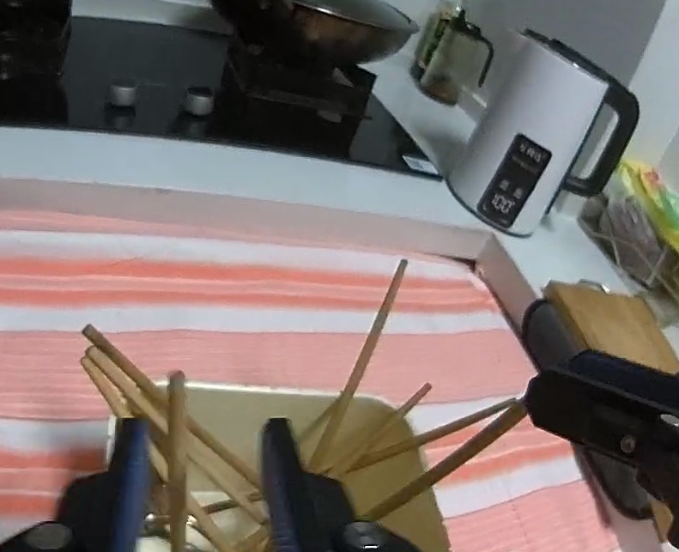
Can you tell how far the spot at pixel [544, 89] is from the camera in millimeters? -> About 571 mm.
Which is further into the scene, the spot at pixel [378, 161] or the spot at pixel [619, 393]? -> The spot at pixel [378, 161].
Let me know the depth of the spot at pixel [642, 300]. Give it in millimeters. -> About 673 mm.
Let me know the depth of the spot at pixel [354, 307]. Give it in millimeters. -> About 530 mm.
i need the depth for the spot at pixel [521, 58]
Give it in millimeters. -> About 582 mm.
